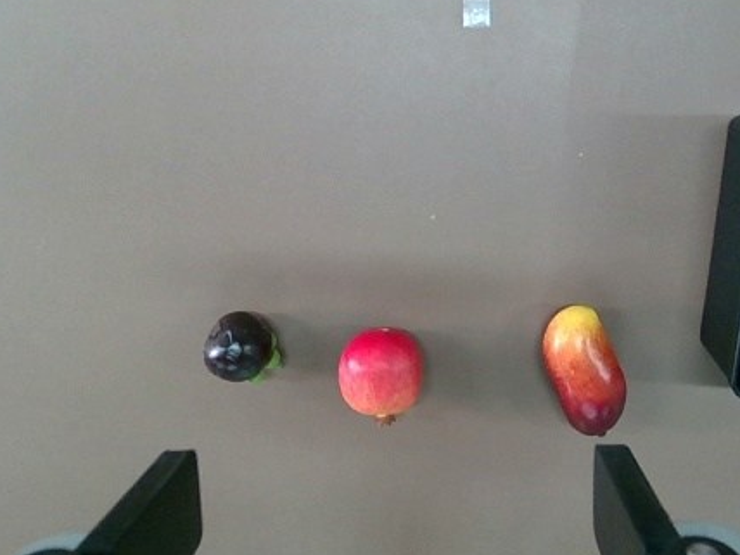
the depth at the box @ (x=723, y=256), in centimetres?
approximately 59.1 cm
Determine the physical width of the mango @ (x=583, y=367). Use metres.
approximately 0.066 m
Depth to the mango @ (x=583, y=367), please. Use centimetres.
approximately 59.6 cm
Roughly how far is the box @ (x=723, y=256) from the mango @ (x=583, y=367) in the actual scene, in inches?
approximately 6.2 in
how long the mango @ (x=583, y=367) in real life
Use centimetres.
approximately 11.4 cm
